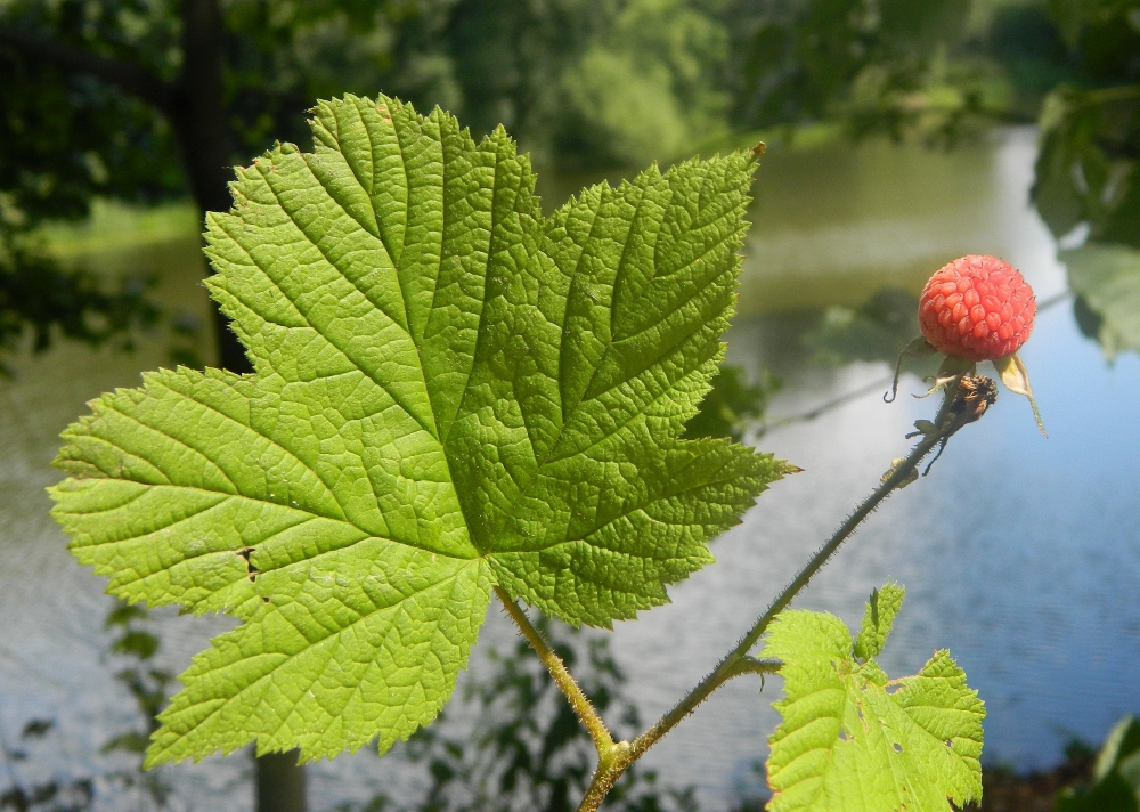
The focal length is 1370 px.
Q: Could you estimate how far the plant stalk at (790, 591) is from the camera?
A: Relative to the camera, the plant stalk at (790, 591) sits at a depth of 0.185 meters.
Q: The thimbleberry fruit at (977, 309) — depth?
A: Looking through the camera, the thimbleberry fruit at (977, 309) is about 0.200 meters away.
Q: Could you estimate how far the large maple-like leaf at (417, 422) is from the camera?
A: The distance between the lens and the large maple-like leaf at (417, 422) is 0.205 meters.
Q: If I'm looking through this camera, how far away is the point at (690, 319)?
A: The camera sees the point at (690, 319) at a depth of 0.201 meters.
